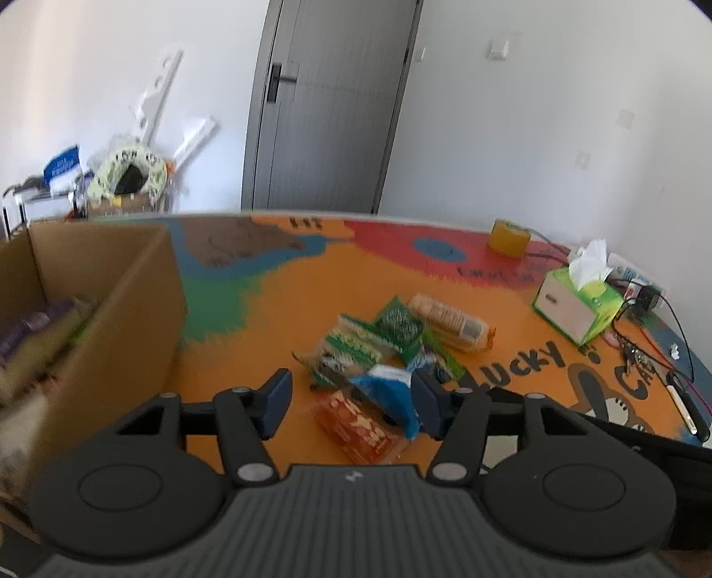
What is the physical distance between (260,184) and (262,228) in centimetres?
149.2

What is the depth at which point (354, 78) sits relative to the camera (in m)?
1.585

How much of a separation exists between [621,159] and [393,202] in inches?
54.55

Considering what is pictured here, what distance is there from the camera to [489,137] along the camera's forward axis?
1.097m

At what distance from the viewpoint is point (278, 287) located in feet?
1.146

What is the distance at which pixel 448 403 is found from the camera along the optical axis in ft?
0.335

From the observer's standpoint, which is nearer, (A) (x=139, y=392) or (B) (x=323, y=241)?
(A) (x=139, y=392)

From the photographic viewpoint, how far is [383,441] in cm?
18.8

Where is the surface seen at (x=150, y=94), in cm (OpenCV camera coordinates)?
(-104.0, -104.4, 122.3)

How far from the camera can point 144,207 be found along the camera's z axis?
1.343 m

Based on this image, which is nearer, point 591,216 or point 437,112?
point 591,216

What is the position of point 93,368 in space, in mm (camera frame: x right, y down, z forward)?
(-108, 30, 104)

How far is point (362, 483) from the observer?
0.056m

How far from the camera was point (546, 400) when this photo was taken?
0.087 meters

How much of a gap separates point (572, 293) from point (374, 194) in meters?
1.833

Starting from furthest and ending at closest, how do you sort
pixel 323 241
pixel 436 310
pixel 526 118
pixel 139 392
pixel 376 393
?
pixel 526 118 > pixel 323 241 > pixel 436 310 > pixel 376 393 > pixel 139 392

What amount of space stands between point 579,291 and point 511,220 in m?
0.785

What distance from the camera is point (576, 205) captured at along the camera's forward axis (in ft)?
2.547

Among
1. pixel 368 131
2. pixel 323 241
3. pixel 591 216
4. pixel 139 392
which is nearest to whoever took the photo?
pixel 139 392

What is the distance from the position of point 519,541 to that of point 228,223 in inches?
19.98

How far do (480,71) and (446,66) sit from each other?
0.284 m

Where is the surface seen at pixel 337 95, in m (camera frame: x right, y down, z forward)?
(-0.086, -1.141, 1.623)

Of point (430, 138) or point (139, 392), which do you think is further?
point (430, 138)
